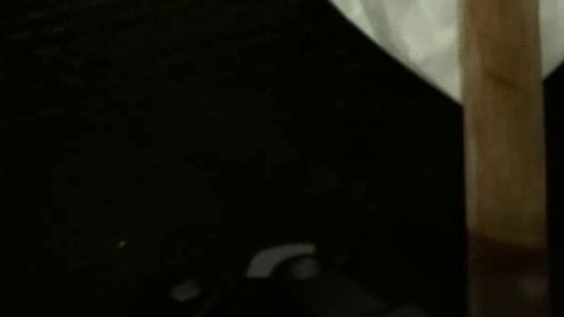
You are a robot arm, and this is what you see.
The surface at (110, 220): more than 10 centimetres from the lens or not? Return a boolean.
true
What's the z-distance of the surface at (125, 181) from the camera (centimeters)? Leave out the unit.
18.7
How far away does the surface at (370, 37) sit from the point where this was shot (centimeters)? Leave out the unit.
15.2
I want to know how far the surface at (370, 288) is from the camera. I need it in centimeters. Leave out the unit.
12.2
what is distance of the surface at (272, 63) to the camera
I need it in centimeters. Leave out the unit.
16.8
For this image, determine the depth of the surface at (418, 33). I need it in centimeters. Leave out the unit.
15.1
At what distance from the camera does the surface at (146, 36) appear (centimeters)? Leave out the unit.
17.0
